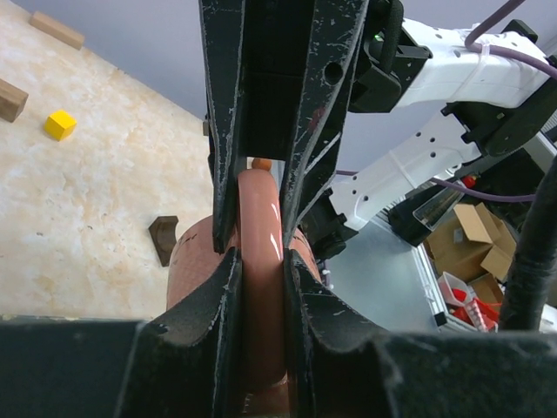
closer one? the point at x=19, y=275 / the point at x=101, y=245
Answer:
the point at x=19, y=275
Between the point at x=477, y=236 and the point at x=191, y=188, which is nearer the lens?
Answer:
the point at x=191, y=188
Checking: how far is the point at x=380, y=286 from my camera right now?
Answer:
82.8cm
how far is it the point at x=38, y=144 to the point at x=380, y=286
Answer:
68.8cm
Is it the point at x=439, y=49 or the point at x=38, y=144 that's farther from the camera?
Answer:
the point at x=38, y=144
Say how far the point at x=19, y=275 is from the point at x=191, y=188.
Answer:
28.9cm
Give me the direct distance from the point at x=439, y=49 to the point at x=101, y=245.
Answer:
40.9cm
